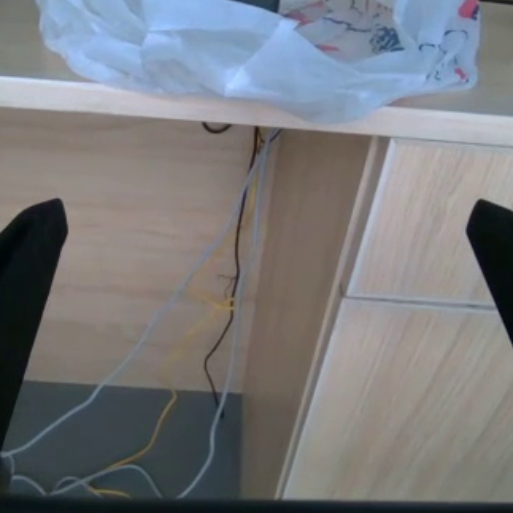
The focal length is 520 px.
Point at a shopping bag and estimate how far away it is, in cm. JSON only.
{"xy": [251, 29], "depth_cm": 20.0}
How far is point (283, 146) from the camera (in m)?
0.712
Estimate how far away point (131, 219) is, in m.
0.916
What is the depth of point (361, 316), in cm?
41.6
